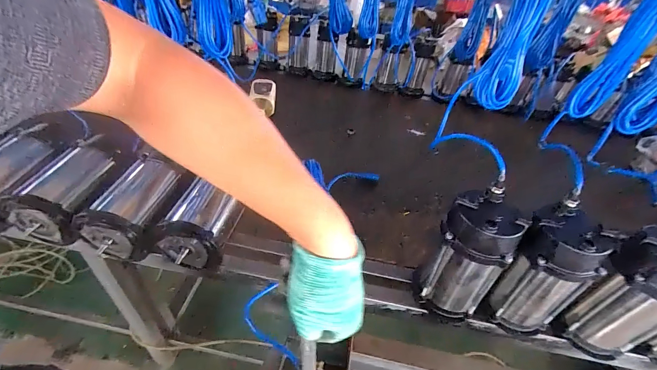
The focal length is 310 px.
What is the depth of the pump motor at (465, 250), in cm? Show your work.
Edge pixels: (504, 185), (430, 310)
Real span: about 27.9 cm
Span in the image = sqrt((504 - 430)^2 + (310 - 185)^2) = 145 px
Depth = focal length * real span / span in the image = 310 * 27.9 / 145 = 59.6 cm
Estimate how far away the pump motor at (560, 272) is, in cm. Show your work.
Edge pixels: (574, 201), (505, 327)
Real span: about 26.6 cm
Span in the image = sqrt((574 - 505)^2 + (327 - 201)^2) = 144 px
Depth = focal length * real span / span in the image = 310 * 26.6 / 144 = 57.3 cm
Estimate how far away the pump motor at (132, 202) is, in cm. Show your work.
Edge pixels: (162, 154), (98, 252)
Real span: about 25.4 cm
Span in the image = sqrt((162 - 98)^2 + (252 - 154)^2) = 117 px
Depth = focal length * real span / span in the image = 310 * 25.4 / 117 = 67.3 cm
